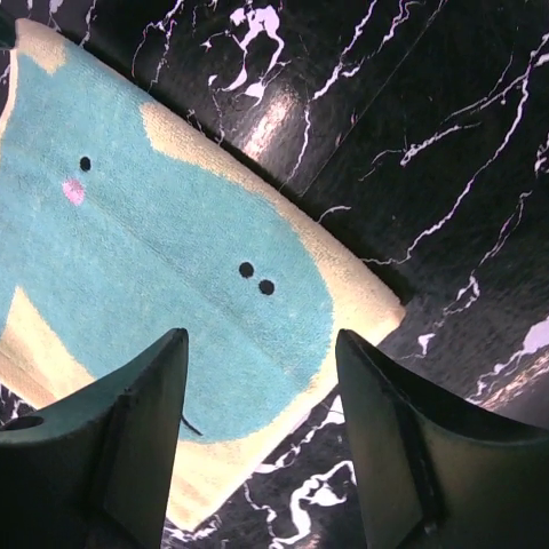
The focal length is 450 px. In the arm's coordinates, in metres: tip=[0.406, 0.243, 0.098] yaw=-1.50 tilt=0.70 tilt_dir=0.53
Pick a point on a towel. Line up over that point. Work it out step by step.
Towel: at (120, 231)
Where the gripper would land: (318, 281)
Gap right in the picture ≈ -0.118 m
Gap up in the picture ≈ 0.019 m
Picture right, in the arm's axes = (cos(yaw), sin(yaw)) = (cos(-1.50), sin(-1.50)) = (0.071, -0.997)
Picture up, in the arm's axes = (-sin(yaw), cos(yaw)) = (0.997, 0.071)
Move = gap right × picture right + gap up × picture up = -0.118 × (0.071, -0.997) + 0.019 × (0.997, 0.071) = (0.011, 0.119) m
Target = tip + move = (0.406, 0.243) + (0.011, 0.119) = (0.417, 0.362) m
Distance to move = √(0.011² + 0.119²) = 0.120 m
Lined up before the move (within 0.02 m)? 0.120 ≥ 0.02, so no
